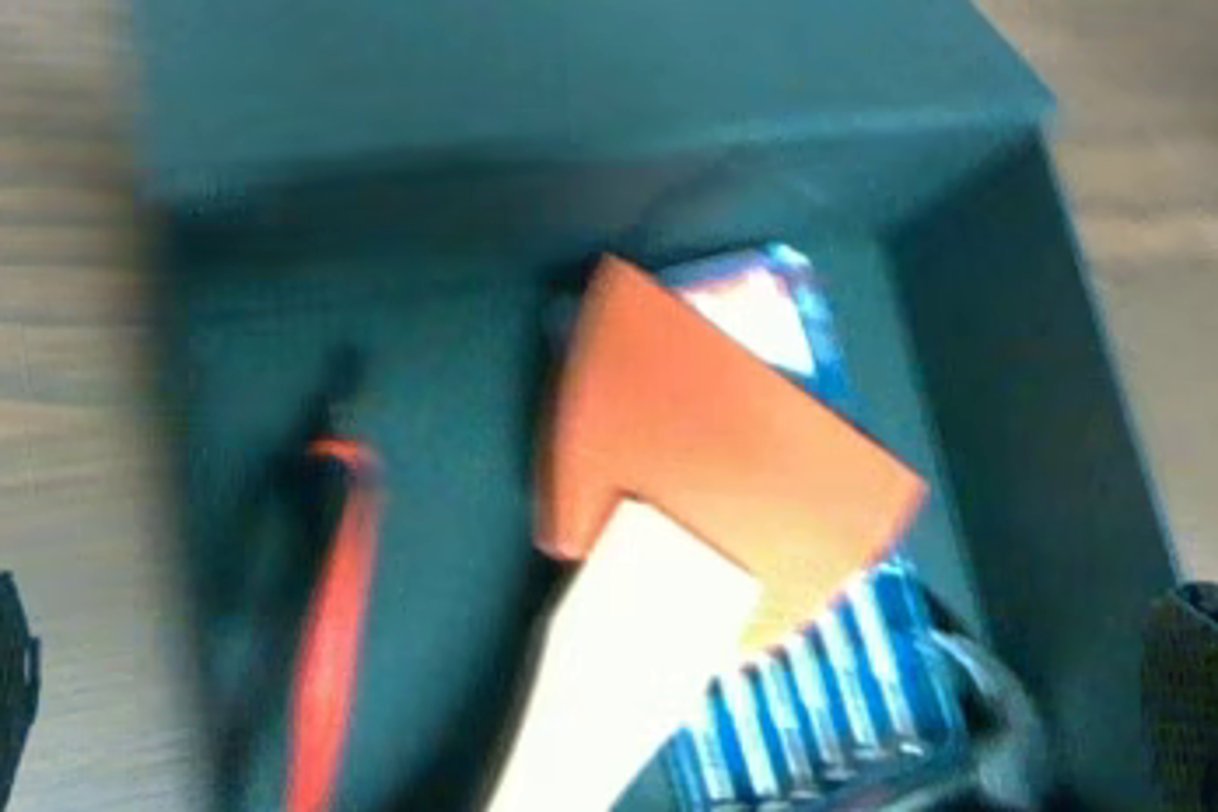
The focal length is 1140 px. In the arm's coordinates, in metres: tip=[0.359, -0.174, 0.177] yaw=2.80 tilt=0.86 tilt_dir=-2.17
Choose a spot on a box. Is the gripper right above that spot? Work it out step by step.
Box: at (554, 26)
Spot straight below the gripper: (356, 662)
Offset right in the image: about 0.025 m
Offset up in the image: about 0.131 m
Image right, in the arm's axes = (cos(yaw), sin(yaw)) = (cos(2.80), sin(2.80)) = (-0.942, 0.335)
Image up, in the arm's axes = (-sin(yaw), cos(yaw)) = (-0.335, -0.942)
Move = offset right * image right + offset up * image up = 0.025 * (-0.942, 0.335) + 0.131 * (-0.335, -0.942) = (-0.067, -0.115) m
Goal = tip + move = (0.359, -0.174) + (-0.067, -0.115) = (0.292, -0.289) m
Distance to move = sqrt((-0.067)^2 + (-0.115)^2) = 0.133 m
Lined up (within 0.02 m)? 0.133 >= 0.02, so no
